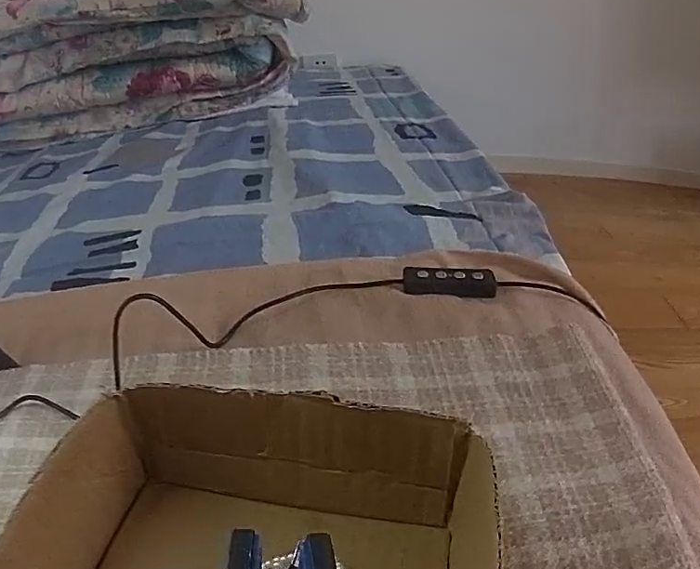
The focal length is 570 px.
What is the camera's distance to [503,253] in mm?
477

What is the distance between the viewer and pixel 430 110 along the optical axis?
0.970m

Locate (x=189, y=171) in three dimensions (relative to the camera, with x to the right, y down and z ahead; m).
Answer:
(-0.207, -0.155, 0.733)

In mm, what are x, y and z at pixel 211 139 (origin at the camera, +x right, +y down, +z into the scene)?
(-205, -229, 851)

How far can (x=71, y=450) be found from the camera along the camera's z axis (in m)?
0.212

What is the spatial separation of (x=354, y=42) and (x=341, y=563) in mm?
1370

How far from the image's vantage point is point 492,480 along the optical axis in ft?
0.618

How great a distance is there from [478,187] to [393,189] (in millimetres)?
99

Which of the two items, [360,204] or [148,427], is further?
[360,204]

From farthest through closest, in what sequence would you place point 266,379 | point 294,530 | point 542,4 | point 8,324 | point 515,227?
1. point 542,4
2. point 515,227
3. point 8,324
4. point 266,379
5. point 294,530

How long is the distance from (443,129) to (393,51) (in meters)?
0.640

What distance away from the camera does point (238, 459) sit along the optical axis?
251 mm

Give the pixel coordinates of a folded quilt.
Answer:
(108,38)

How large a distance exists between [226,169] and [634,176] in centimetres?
136.5

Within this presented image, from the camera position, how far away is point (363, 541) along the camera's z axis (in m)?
0.236

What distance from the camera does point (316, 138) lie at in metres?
0.825

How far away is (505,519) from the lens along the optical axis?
0.247 metres

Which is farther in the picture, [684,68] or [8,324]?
[684,68]
